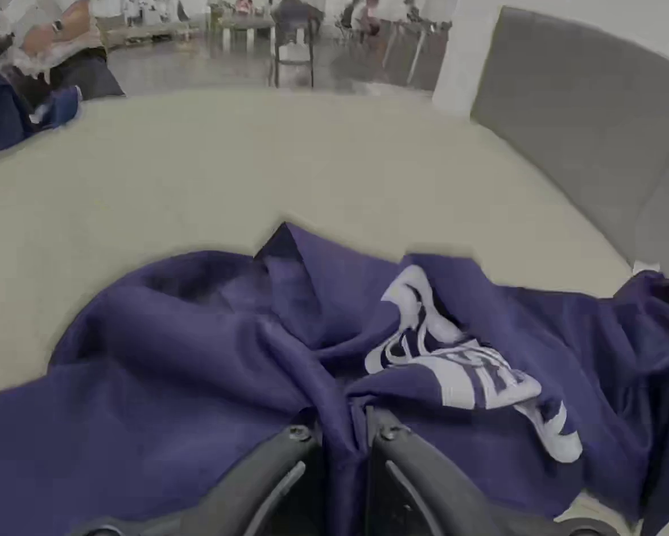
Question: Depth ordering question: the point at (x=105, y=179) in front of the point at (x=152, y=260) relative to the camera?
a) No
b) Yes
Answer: a)

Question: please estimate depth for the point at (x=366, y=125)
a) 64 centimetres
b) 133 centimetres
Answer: a)

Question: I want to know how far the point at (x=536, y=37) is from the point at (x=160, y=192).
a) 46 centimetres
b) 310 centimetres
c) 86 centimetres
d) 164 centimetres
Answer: c)

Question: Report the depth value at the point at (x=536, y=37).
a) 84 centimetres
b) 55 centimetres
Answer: b)

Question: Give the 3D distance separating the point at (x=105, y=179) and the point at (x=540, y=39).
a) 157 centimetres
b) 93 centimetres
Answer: b)

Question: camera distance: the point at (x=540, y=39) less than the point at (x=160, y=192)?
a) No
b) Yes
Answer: a)

